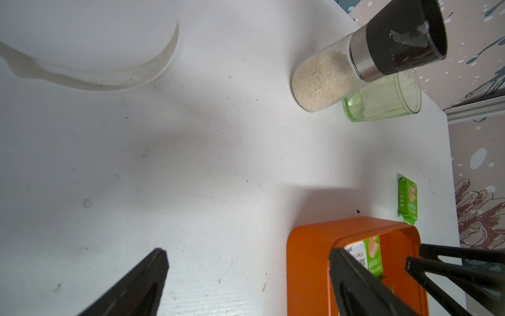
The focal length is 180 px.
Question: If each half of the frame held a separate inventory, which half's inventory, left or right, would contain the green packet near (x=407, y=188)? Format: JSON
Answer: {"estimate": "right"}

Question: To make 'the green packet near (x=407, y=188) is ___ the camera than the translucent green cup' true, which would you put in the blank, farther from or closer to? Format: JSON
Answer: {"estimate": "farther from"}

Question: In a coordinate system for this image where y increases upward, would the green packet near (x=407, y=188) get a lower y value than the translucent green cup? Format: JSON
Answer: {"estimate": "yes"}

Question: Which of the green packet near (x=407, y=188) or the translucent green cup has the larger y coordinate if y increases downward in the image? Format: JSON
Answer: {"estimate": "the green packet"}

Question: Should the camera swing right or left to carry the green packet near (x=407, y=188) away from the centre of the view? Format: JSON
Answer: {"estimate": "left"}

